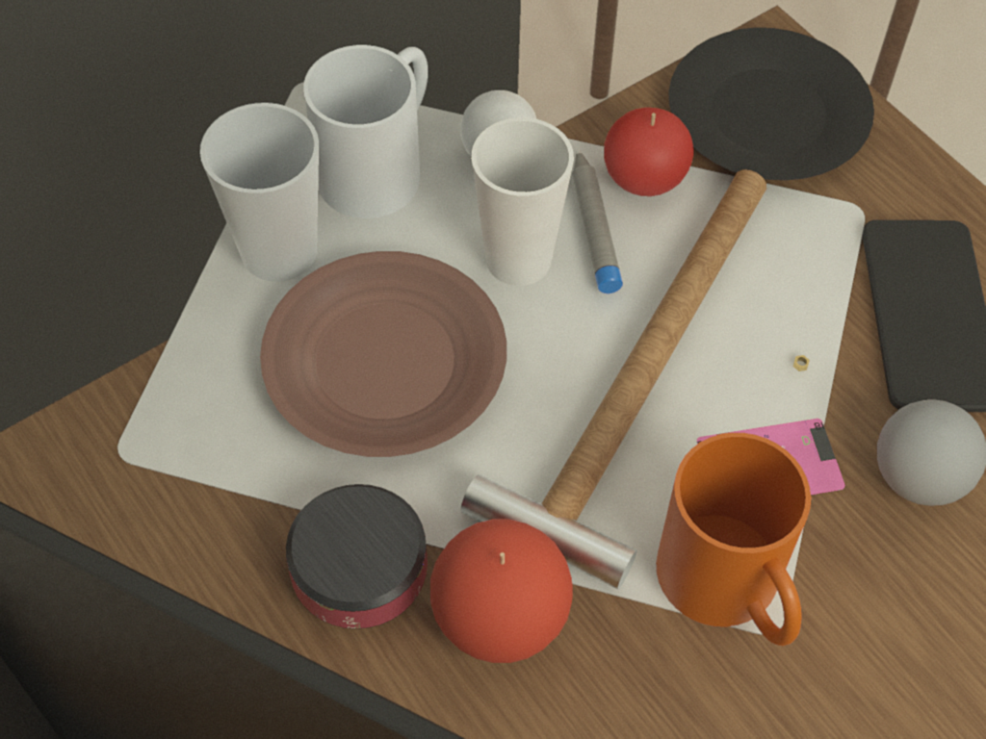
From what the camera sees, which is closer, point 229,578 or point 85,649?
point 85,649

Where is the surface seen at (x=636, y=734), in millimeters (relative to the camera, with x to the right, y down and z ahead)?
(84, 214, 872)

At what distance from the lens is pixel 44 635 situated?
584 millimetres

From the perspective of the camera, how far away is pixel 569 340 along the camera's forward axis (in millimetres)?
1019

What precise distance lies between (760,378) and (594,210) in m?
0.170

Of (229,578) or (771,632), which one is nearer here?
(771,632)

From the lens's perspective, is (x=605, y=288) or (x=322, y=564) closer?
(x=322, y=564)

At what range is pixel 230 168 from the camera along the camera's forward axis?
1007mm

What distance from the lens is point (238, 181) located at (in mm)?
1020

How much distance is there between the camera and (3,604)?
0.576 metres

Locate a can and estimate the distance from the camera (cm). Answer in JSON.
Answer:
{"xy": [356, 556], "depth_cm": 89.2}

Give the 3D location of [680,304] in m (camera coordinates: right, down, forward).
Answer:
(0.127, -0.044, 1.005)

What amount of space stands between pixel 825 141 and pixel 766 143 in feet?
0.142

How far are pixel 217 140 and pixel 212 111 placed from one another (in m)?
0.452

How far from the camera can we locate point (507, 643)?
84.3cm

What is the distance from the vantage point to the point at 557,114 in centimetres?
213.9

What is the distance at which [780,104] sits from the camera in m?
1.132

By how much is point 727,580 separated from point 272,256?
0.383m
